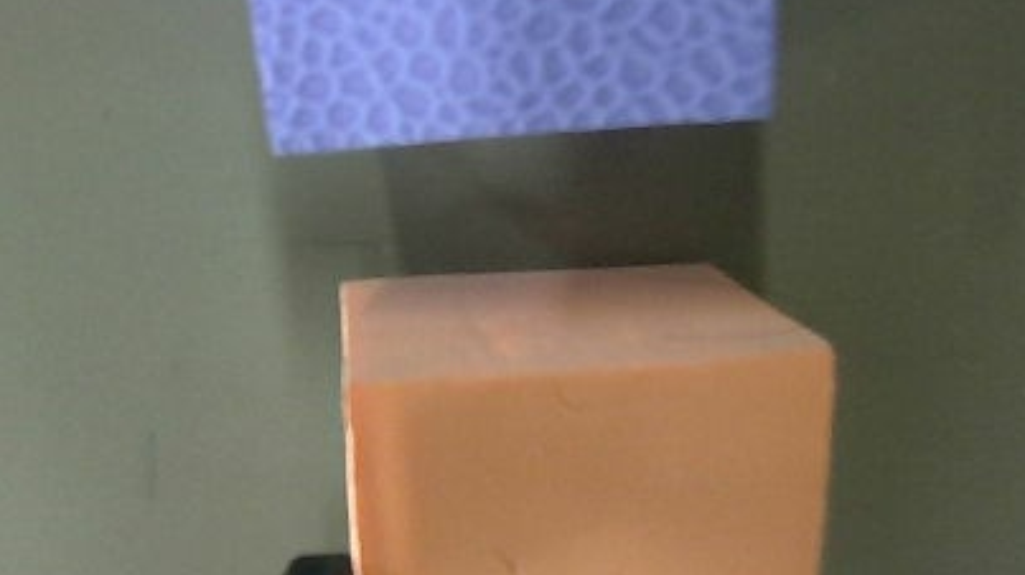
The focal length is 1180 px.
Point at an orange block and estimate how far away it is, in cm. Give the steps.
Position in the image: (588, 449)
Endpoints: (351, 548), (823, 526)
Size in pixels = sqrt((823 - 351)^2 + (548 - 526)^2) = 473 px
Physical size ≈ 5.5 cm
Distance = focal length * physical size / size in pixels = 1180 * 5.5 / 473 = 13.7 cm
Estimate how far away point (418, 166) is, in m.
0.186
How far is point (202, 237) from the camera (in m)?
0.187
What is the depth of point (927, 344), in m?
0.193
